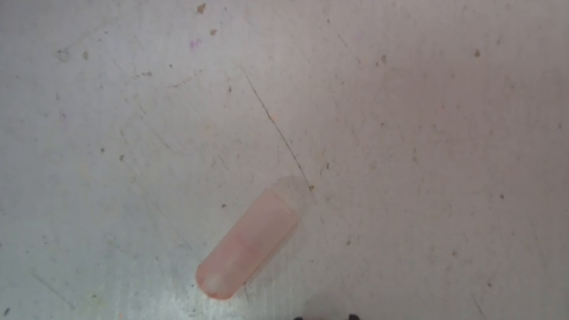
Q: How wide is the loose cap @ x=249, y=238, for grasping purposes?
A: Maybe 1.7 cm.
Q: The table @ x=494, y=147 — depth?
A: Roughly 9.8 cm.
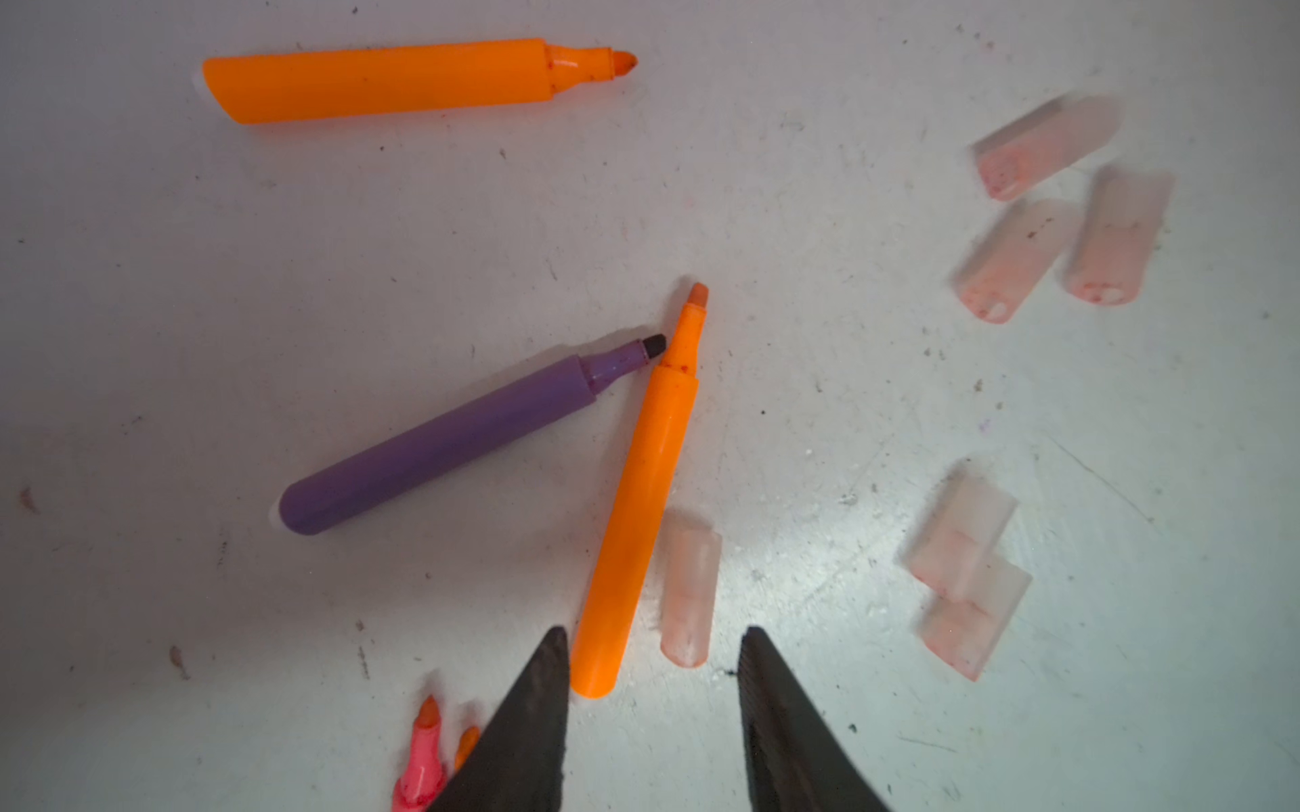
Q: How wide is the purple pen @ x=451, y=444, for grasping purposes?
A: Maybe 1.5 cm.
Q: The purple pen @ x=451, y=444 — depth?
A: Roughly 13.3 cm.
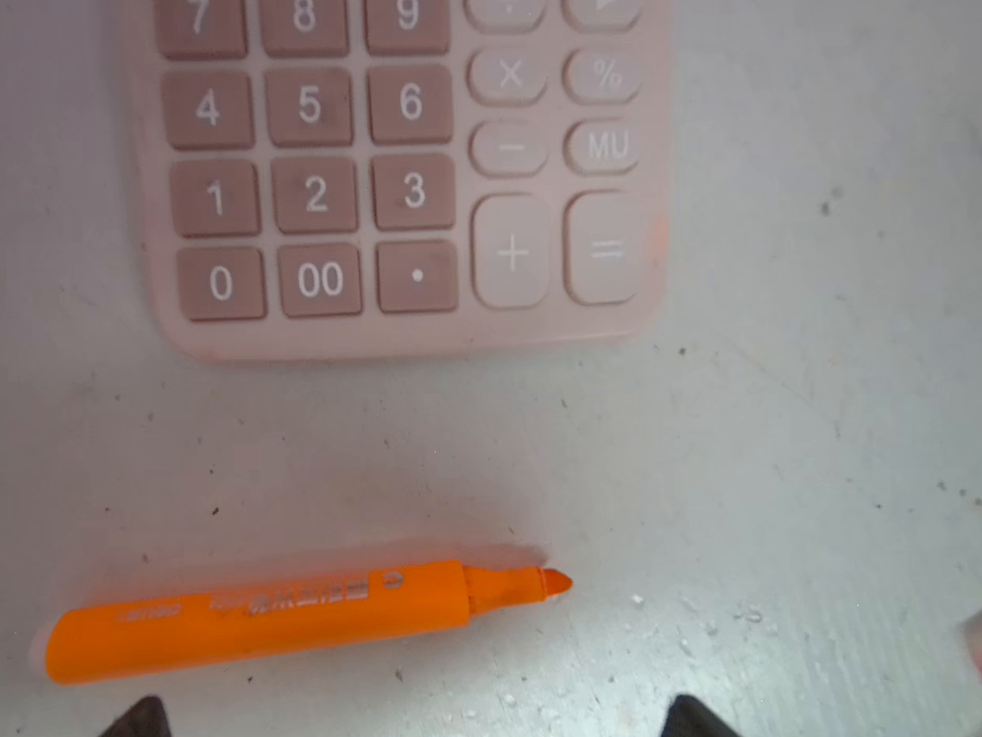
Q: The orange pen @ x=260, y=621 — depth?
A: Roughly 12.0 cm.
